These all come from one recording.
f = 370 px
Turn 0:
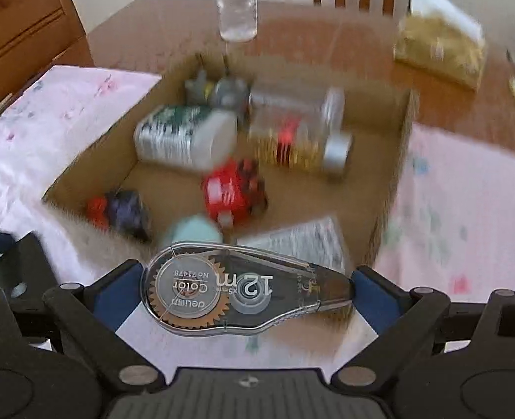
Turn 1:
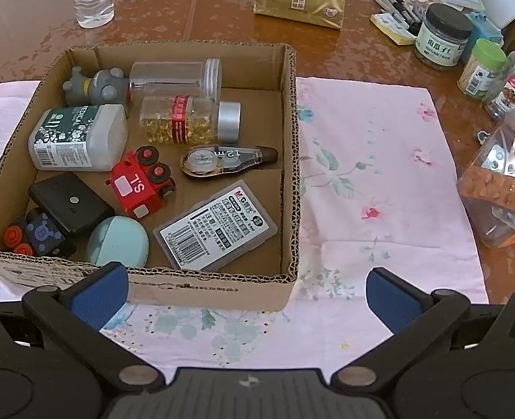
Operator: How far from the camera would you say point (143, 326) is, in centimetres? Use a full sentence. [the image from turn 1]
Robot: The depth of point (143, 326) is 27.8 cm.
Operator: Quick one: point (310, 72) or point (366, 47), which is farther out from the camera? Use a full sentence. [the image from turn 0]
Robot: Depth comparison of point (366, 47) and point (310, 72): the farther is point (366, 47).
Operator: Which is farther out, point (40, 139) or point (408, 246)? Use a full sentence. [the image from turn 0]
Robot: Between point (40, 139) and point (408, 246), the more distant from the lens is point (40, 139).
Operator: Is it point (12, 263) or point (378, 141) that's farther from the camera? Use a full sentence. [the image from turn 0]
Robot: As for point (12, 263) and point (378, 141), the farther away is point (378, 141).
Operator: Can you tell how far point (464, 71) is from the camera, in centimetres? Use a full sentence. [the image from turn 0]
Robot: In camera coordinates, point (464, 71) has a depth of 41.8 cm.
